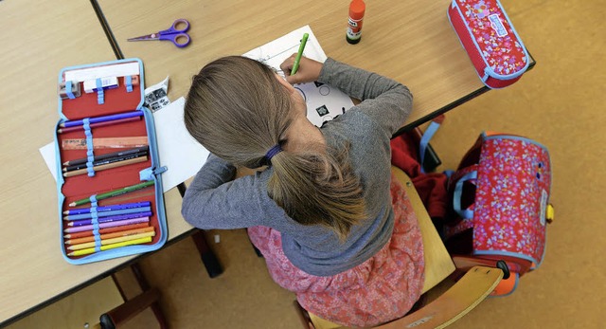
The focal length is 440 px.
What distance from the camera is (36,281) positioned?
39.8 inches

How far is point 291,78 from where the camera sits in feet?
3.52

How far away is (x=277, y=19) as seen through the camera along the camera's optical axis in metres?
1.17

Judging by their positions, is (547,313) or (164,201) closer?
(164,201)

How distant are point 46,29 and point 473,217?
52.4 inches

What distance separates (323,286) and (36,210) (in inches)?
28.6

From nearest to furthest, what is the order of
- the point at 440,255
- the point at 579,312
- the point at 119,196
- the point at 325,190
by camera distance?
the point at 325,190 → the point at 119,196 → the point at 440,255 → the point at 579,312

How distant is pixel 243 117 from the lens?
2.51 feet

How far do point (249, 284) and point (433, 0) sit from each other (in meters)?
1.21

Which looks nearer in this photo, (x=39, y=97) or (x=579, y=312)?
(x=39, y=97)

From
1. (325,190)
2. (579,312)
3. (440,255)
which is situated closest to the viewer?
(325,190)

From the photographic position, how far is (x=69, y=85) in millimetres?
1087

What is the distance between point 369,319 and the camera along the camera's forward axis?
1.21 metres

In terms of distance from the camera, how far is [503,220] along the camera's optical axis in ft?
4.38

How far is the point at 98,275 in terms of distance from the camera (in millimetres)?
1009

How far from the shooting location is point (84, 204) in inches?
41.1

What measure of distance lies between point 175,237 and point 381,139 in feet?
1.73

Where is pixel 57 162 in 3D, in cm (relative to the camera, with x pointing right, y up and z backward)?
(-58, 0, -105)

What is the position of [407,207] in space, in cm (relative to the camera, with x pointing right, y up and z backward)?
(29, -12, -124)

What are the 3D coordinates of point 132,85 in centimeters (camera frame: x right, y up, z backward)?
(-43, 20, -111)

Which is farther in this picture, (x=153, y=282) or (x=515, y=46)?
(x=153, y=282)

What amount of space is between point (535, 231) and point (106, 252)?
1204 millimetres

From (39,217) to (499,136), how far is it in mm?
1334
